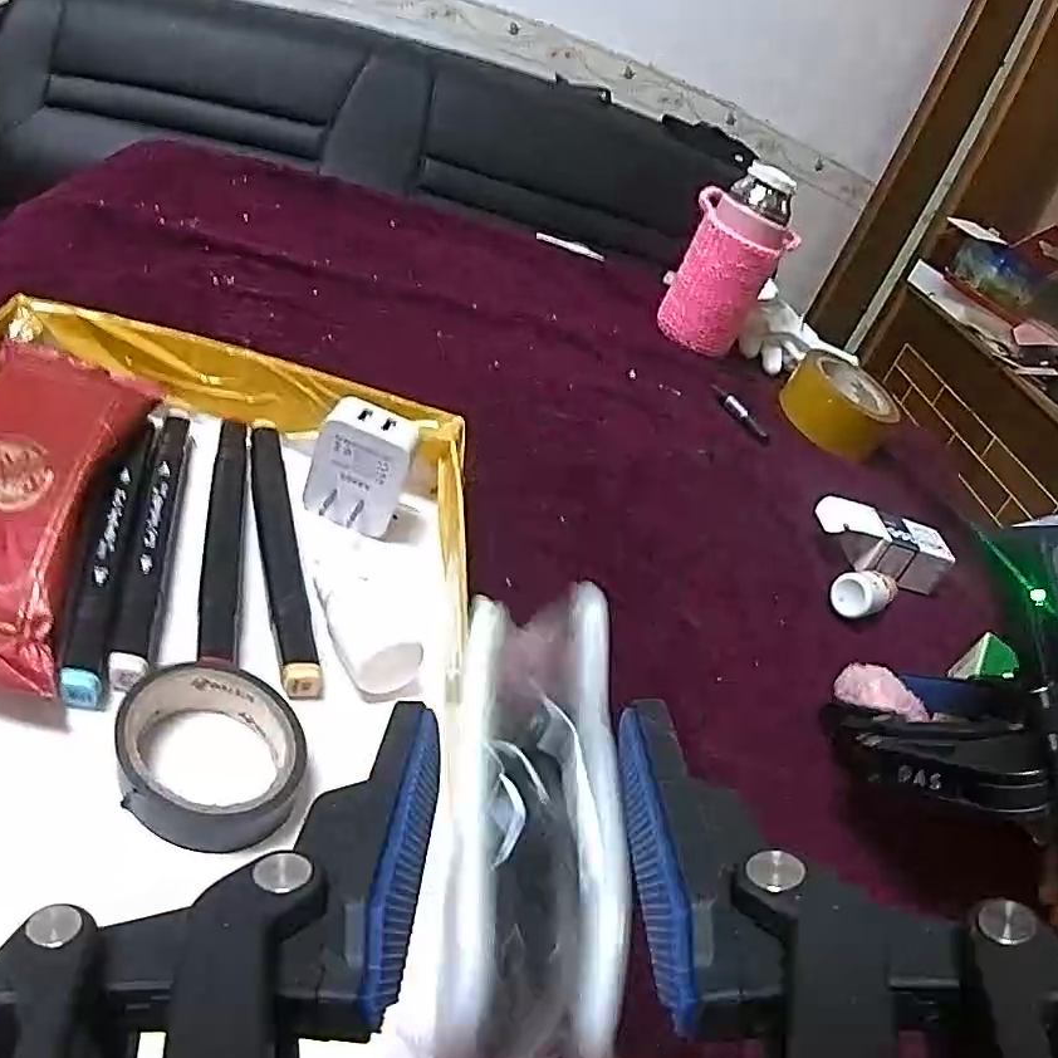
Would taping a card over the right half of the image leave the white charger plug mostly uncovered? Yes.
If this image were displayed mirrored, would the white charger plug show up on the left or right half? Right.
